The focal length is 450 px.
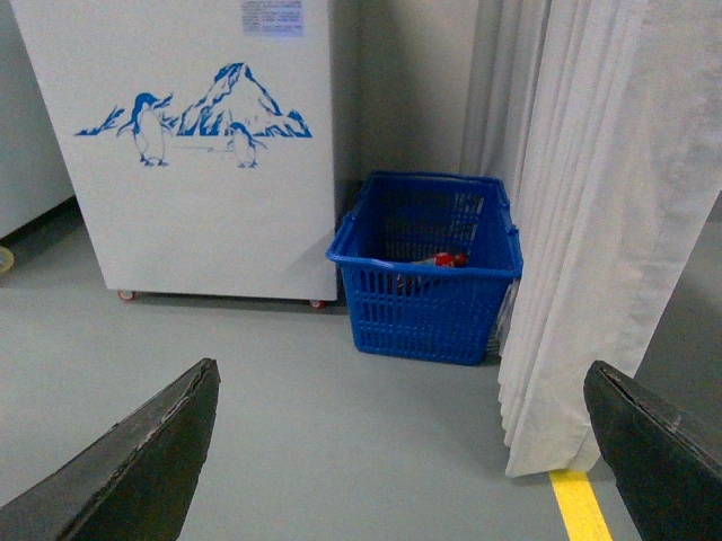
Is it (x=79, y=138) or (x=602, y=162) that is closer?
(x=602, y=162)

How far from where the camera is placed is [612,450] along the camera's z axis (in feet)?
0.30

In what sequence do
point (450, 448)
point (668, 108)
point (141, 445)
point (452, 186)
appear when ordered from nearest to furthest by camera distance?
1. point (141, 445)
2. point (668, 108)
3. point (450, 448)
4. point (452, 186)

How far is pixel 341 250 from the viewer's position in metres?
0.78

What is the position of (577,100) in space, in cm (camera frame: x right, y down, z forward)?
(22.8, -18.5, 47.2)

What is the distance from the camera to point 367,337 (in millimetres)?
878

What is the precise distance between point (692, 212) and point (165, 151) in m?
0.79

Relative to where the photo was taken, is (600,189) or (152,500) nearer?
(152,500)

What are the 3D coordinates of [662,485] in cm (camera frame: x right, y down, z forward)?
(5.3, 3.7, 7.8)

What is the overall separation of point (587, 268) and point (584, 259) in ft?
0.04

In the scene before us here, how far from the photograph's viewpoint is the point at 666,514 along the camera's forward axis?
78mm

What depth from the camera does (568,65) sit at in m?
0.51

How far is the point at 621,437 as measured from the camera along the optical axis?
8.7 centimetres

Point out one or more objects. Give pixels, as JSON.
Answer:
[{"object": "blue crate", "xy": [426, 271]}, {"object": "drink", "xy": [450, 260]}]

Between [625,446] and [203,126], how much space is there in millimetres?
818

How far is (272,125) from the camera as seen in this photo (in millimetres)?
769

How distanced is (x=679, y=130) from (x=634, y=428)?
1.374 feet

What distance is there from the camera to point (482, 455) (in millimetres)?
715
